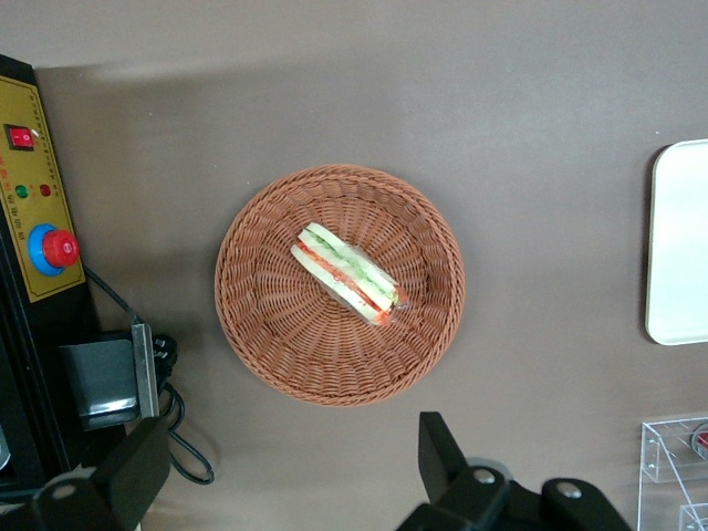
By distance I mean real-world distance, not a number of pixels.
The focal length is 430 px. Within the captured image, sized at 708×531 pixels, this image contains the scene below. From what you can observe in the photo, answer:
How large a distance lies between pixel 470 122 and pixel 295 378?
15.09 inches

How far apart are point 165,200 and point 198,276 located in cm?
10.2

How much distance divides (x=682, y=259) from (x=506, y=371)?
10.54 inches

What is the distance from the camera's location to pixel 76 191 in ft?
1.723

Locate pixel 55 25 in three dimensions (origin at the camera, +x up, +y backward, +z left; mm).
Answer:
(279, -487, 343)

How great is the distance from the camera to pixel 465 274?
55.8 centimetres

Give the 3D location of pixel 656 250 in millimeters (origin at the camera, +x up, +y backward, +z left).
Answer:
(27, -550, -387)

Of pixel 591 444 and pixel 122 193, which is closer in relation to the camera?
pixel 122 193

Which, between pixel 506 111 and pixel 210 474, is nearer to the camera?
pixel 506 111

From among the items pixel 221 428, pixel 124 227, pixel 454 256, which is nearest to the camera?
pixel 454 256

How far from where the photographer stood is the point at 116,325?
1.837 ft

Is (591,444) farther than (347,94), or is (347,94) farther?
(591,444)

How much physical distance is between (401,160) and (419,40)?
0.454 ft

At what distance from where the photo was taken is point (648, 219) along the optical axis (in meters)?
0.547

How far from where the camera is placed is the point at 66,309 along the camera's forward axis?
0.493 metres

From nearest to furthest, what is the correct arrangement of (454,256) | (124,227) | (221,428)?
(454,256) → (124,227) → (221,428)

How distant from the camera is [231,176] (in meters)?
0.525

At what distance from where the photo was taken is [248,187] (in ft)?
1.734

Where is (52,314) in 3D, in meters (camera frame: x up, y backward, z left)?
(-0.048, -0.466, 0.333)

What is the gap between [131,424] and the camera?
1.914ft

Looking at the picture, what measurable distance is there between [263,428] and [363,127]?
42.5 cm

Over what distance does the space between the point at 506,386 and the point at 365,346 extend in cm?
20.6

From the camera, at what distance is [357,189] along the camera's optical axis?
50.2 centimetres
